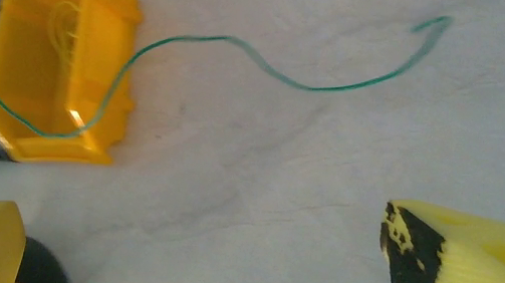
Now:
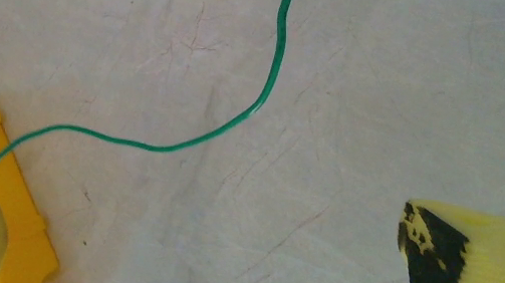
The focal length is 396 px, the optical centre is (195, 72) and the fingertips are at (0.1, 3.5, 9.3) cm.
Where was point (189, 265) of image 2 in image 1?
[236, 189]
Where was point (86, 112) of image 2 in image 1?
[220, 61]
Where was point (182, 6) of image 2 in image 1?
[338, 47]
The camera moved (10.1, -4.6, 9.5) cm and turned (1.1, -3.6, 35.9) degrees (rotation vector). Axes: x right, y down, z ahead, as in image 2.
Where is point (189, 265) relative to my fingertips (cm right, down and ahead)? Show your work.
Same point in image 1: (236, 189)
Lens distortion: small
With the camera's turn undone = (236, 189) rotated by (-1.1, 3.6, -35.9) degrees = (325, 144)
Parallax in x = 325 - 189 = 136 px
Pixels from centre = 325 - 195 = 130 px
Depth = (focal length * move right - pixels from centre * move ahead) / parallax = (396 * 10.1 - 130 * 9.5) / 136 = (3999.6 - 1235) / 136 = 2764.6 / 136 = 20.3 cm
Right of the camera = (x - centre x) * depth / focal length = (189 - 195) * 20.3 / 396 = -0.3 cm
Down from the camera = (y - centre y) * depth / focal length = (265 - 72) * 20.3 / 396 = 9.9 cm
Offset = (right, down, depth) - fingertips = (-0.3, 9.9, 20.3) - (0.1, 3.5, 9.3) = (-0.4, 6.4, 11.0) cm
Between the fingers? no
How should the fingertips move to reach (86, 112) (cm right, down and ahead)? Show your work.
Same point in image 1: (220, 61)
Lens distortion: small
With the camera's turn undone = (220, 61) rotated by (-1.1, 3.6, -35.9) degrees = (235, 48)
Parallax in x = 235 - 86 = 149 px
Pixels from centre = 235 - 195 = 40 px
Depth = (focal length * move right - pixels from centre * move ahead) / parallax = (396 * 10.1 - 40 * 9.5) / 149 = (3999.6 - 380) / 149 = 3619.6 / 149 = 24.3 cm
Right of the camera = (x - centre x) * depth / focal length = (86 - 195) * 24.3 / 396 = -6.7 cm
Down from the camera = (y - centre y) * depth / focal length = (112 - 72) * 24.3 / 396 = 2.5 cm
Offset = (right, down, depth) - fingertips = (-6.7, 2.5, 24.3) - (0.1, 3.5, 9.3) = (-6.8, -1.0, 15.0) cm
Between the fingers? no
